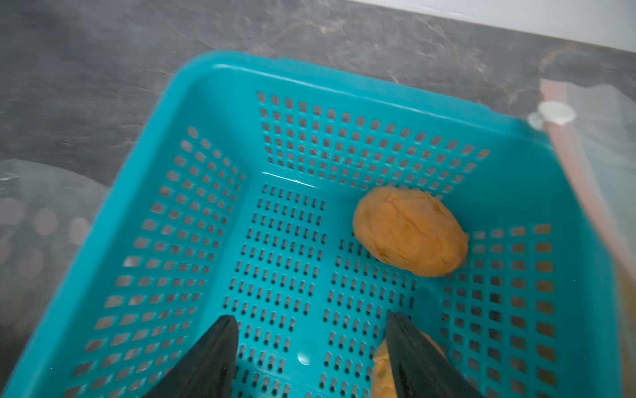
(1) Does reaching the teal slotted basket at [206, 207] mean moving the hand left or right?
A) left B) right
Solution: A
(2) Estimate the distance from the camera to the teal slotted basket at [206, 207].
A) 18.2 cm B) 30.6 cm C) 51.6 cm D) 86.8 cm
Solution: A
